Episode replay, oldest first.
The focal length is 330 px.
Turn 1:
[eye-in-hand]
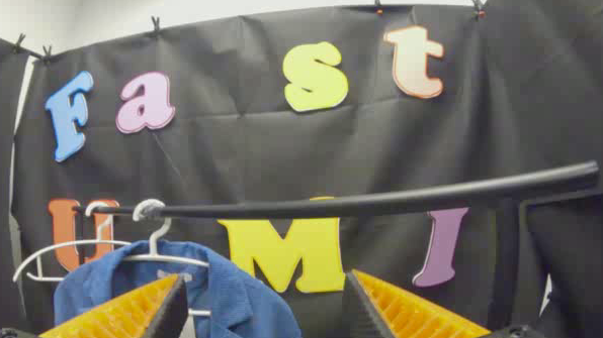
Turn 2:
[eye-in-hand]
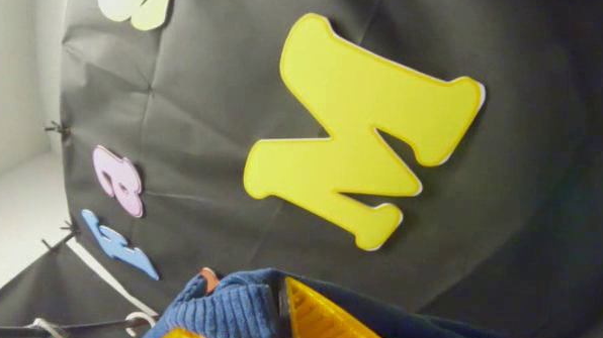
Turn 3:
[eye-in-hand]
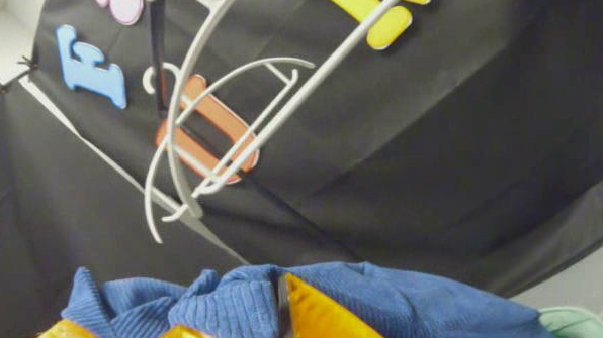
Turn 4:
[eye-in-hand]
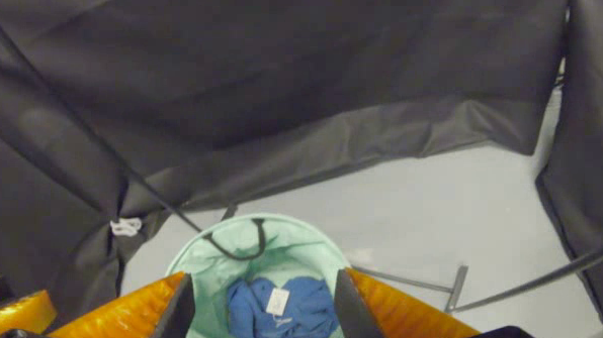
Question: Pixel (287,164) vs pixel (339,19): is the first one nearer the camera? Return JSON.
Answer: {"estimate": false}

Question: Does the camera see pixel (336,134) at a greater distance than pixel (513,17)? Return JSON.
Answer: {"estimate": true}

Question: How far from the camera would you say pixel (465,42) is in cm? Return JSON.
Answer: {"estimate_cm": 80.4}

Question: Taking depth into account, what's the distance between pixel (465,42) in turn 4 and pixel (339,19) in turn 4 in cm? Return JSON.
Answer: {"estimate_cm": 39.9}

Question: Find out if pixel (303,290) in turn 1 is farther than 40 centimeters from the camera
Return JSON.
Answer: {"estimate": true}

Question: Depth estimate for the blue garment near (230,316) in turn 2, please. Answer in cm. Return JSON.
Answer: {"estimate_cm": 10.2}

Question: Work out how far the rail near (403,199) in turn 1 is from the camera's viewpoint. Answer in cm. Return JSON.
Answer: {"estimate_cm": 22.6}

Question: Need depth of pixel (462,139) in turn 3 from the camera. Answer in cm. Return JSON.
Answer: {"estimate_cm": 72.2}

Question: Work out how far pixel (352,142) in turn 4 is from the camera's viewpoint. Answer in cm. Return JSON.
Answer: {"estimate_cm": 114.0}

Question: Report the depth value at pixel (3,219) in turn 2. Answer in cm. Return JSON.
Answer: {"estimate_cm": 142.7}

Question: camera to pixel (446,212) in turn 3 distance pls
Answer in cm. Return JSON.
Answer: {"estimate_cm": 87.2}

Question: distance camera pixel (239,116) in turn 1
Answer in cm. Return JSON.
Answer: {"estimate_cm": 94.7}

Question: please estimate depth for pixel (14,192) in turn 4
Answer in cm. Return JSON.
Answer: {"estimate_cm": 56.9}

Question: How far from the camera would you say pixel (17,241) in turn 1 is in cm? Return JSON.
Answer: {"estimate_cm": 88.8}

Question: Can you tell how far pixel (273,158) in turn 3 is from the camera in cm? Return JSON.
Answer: {"estimate_cm": 88.4}

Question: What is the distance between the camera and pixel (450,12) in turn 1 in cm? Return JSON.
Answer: {"estimate_cm": 101.9}

